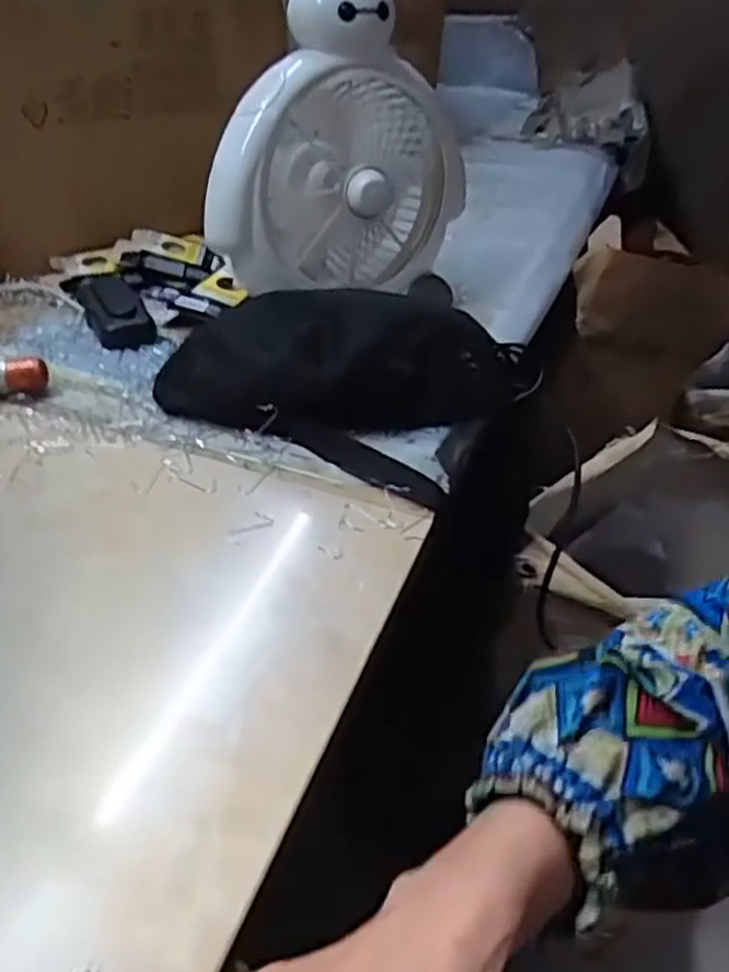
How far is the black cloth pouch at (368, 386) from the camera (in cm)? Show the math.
Edges: (153, 395), (536, 372)
True size ≈ 28.6 cm
Apparent size = √((536 − 153)² + (395 − 372)²) = 384 px
Focal length ≈ 780 px
Distance from the camera = focal length × true size / apparent size = 780 × 28.6 / 384 = 58.1 cm
